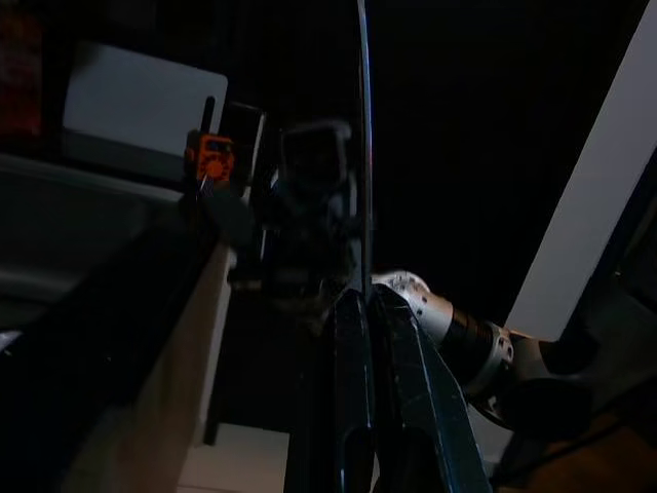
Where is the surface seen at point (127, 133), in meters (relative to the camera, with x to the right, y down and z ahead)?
(-0.416, -0.220, 0.838)

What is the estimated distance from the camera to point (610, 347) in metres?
0.28

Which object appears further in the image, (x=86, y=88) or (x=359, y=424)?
(x=86, y=88)

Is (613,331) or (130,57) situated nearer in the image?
(613,331)

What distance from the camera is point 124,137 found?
0.84 meters

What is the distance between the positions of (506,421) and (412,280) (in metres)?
0.13

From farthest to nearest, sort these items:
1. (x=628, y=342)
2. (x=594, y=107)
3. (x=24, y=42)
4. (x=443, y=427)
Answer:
(x=594, y=107) > (x=24, y=42) > (x=628, y=342) > (x=443, y=427)

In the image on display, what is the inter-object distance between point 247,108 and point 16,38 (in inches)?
15.31

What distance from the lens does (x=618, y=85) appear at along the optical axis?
3.023 ft

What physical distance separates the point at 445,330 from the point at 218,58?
0.74 metres

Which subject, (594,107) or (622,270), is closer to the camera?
(622,270)

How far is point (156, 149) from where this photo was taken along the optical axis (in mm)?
848

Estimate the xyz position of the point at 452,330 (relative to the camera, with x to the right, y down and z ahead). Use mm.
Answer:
(93, 69, 327)

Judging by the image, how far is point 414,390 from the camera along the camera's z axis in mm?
70

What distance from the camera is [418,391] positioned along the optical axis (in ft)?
0.23

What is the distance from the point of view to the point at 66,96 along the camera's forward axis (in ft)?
2.68

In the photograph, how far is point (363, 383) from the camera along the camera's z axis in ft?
0.24

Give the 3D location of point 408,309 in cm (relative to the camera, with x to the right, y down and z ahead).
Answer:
(1.6, 1.5, 9.2)

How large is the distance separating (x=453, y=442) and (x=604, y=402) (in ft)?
0.97

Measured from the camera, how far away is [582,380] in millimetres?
292

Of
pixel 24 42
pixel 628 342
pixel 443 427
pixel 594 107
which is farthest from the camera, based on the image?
pixel 594 107
